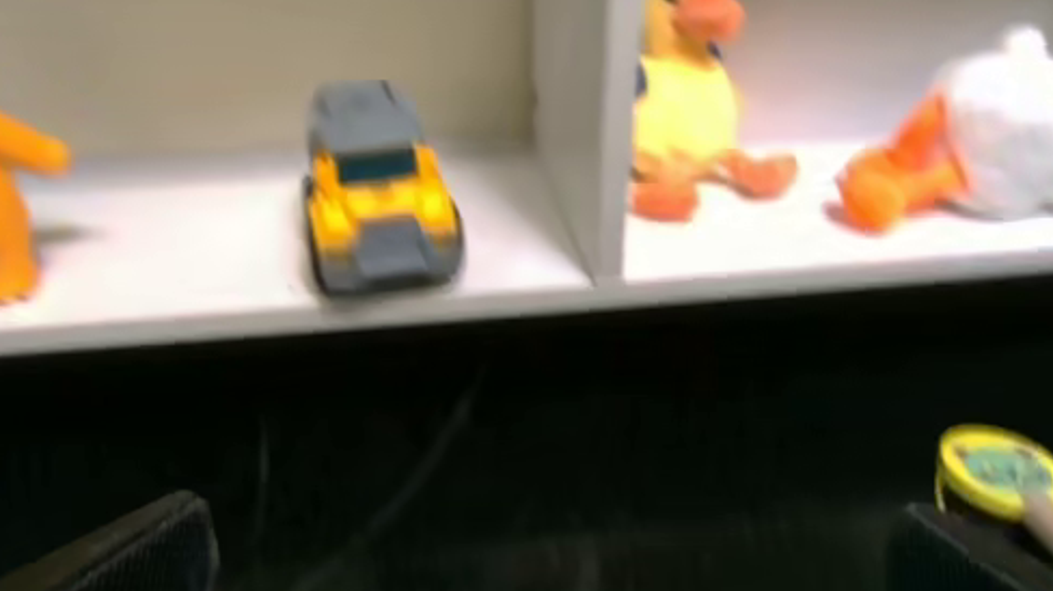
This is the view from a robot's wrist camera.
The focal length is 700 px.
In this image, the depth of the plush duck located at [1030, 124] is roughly 30.6 cm.
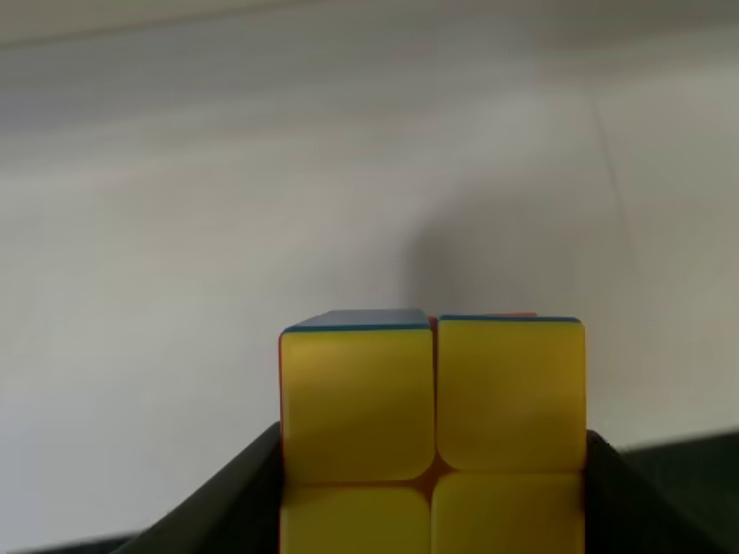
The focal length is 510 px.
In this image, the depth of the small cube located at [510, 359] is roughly 8.4 cm.
